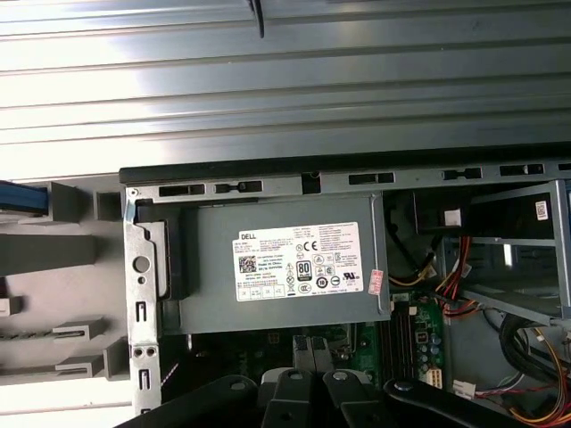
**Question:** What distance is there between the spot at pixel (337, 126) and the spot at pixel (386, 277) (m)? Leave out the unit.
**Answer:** 0.214

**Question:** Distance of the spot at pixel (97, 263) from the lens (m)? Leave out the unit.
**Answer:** 0.366

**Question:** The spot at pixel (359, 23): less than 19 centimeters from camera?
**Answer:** nope

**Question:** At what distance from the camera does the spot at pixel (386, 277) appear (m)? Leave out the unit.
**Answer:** 0.216

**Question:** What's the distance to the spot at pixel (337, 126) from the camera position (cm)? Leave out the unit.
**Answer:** 38.1

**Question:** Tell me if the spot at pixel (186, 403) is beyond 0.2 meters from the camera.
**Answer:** nope

